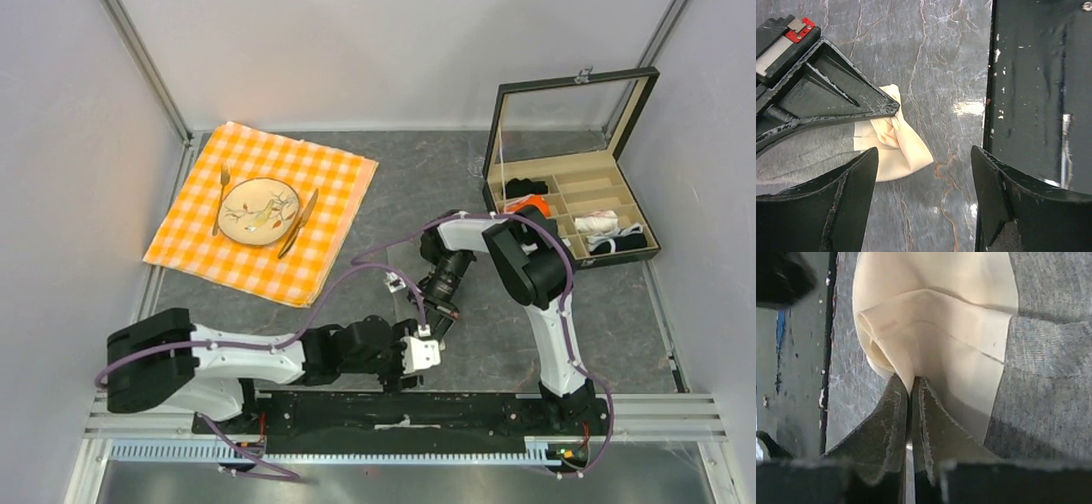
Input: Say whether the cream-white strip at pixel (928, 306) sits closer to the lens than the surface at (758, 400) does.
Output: yep
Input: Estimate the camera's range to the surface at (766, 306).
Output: 3.9 in
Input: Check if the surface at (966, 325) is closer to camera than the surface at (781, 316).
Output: yep
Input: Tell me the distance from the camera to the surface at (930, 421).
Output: 4.2 in
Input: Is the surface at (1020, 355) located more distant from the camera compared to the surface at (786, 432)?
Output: nope
